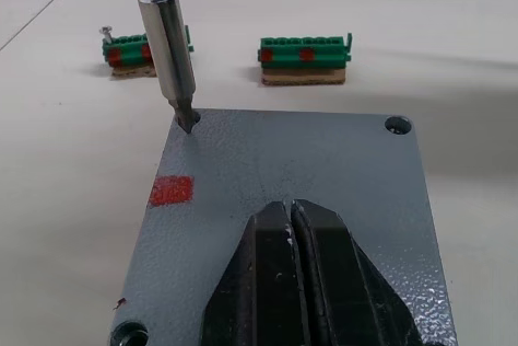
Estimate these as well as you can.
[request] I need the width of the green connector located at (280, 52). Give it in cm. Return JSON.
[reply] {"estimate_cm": 1.5}
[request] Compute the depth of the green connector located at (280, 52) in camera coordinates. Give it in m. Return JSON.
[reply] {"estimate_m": 0.223}
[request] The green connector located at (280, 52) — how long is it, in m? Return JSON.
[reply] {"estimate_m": 0.048}
